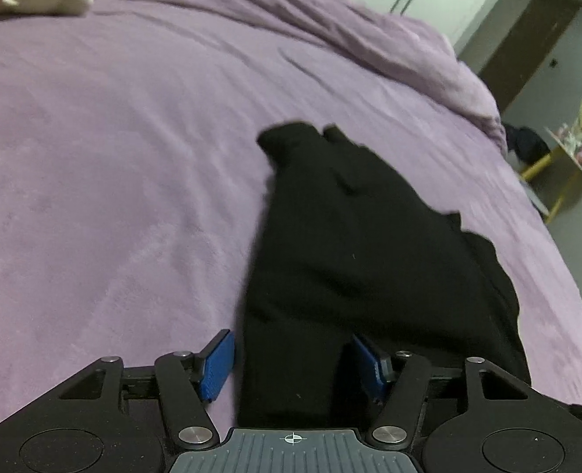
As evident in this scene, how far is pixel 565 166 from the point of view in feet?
5.758

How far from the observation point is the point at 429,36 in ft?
2.817

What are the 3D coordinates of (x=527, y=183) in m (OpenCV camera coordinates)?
(1.731, -0.422, 1.941)

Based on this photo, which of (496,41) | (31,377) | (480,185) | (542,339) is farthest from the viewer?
(496,41)

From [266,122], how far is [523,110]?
3279 mm

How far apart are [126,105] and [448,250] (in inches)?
12.34

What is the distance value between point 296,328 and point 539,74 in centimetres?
363.9

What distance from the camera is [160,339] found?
14.4 cm

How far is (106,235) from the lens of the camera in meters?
0.171

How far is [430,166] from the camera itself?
458 mm

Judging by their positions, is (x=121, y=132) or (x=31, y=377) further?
(x=121, y=132)

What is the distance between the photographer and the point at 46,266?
142 millimetres

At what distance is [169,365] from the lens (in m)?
0.089

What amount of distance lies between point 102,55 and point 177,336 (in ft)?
1.254

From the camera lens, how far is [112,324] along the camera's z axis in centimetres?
13.9

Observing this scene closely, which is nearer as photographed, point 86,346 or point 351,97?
point 86,346

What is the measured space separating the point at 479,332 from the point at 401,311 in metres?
0.068

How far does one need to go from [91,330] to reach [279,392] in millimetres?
93

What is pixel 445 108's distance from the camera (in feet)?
2.868

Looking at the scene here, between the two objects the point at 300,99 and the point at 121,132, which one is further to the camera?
the point at 300,99

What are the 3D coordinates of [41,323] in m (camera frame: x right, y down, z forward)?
(-0.122, 0.040, 0.121)

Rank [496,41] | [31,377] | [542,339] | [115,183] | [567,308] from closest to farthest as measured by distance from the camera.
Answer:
[31,377] < [115,183] < [542,339] < [567,308] < [496,41]

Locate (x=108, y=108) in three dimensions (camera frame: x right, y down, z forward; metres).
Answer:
(-0.169, -0.122, 0.257)
